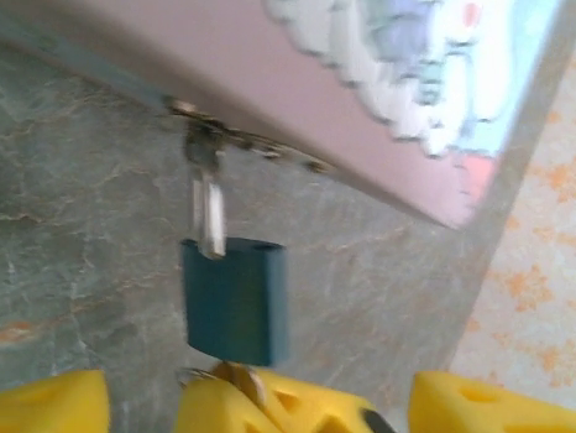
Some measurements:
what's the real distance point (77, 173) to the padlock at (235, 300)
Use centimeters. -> I'd say 5.9 centimetres.
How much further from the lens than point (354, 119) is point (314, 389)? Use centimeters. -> Point (314, 389) is farther by 4.1 centimetres.
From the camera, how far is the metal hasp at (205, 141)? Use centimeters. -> That's 8.8 centimetres.
